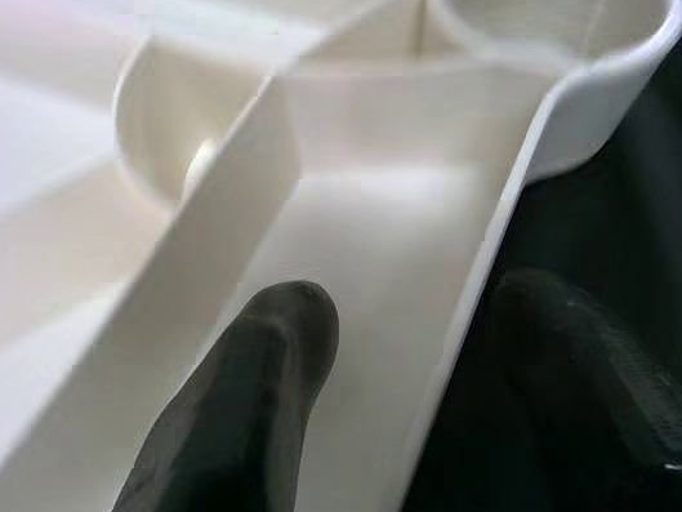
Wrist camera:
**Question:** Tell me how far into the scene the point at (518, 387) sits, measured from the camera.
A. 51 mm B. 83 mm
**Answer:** B

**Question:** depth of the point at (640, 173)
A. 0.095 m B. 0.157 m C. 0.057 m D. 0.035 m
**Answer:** B

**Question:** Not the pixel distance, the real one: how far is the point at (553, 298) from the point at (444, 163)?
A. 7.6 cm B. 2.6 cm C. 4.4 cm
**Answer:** A

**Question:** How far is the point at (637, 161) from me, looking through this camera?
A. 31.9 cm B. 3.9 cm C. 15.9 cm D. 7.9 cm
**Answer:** C

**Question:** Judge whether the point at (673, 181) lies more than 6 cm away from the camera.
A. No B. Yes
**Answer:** B

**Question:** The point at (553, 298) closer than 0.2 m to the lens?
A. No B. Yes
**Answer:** B

